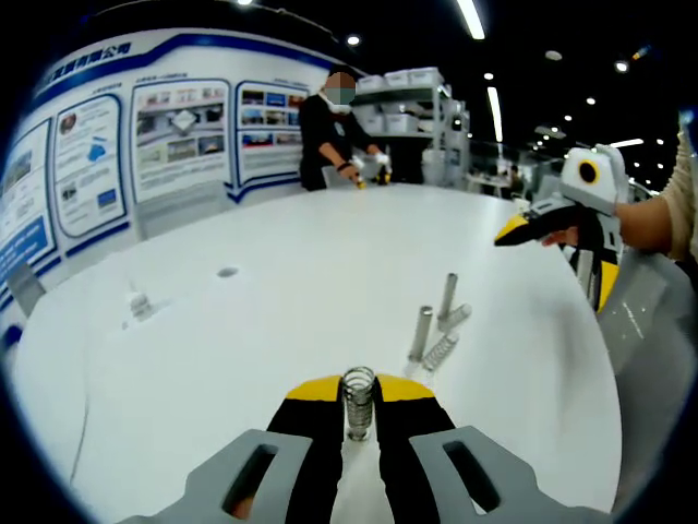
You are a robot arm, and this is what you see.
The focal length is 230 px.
What's the camera depth reading for the surface at (433, 182)?
Options: 213.9 cm | 338.2 cm
213.9 cm
Distance of the surface at (192, 395) from the lens?
Options: 14.8 cm | 7.2 cm
14.8 cm
What's the distance to the surface at (446, 233) from the camera position?
Options: 79.0 cm | 112.7 cm | 55.4 cm
55.4 cm
Need depth of the surface at (314, 271) from the camera.
Options: 36.6 cm | 17.8 cm
36.6 cm
Check whether the distance from the camera to the surface at (552, 282) is below 20 cm.
Options: Yes | No
No
Determine whether the surface at (225, 117) is positioned at a distance of less than 60 cm from the camera.
Options: No | Yes
No
How far does the camera sit from the surface at (272, 104)?
Options: 181.3 cm | 320.3 cm
181.3 cm
How far apart are the surface at (225, 117) and the surface at (192, 395) in real space, point to point?
Options: 661.3 cm | 220.4 cm | 127.3 cm | 381.8 cm
220.4 cm
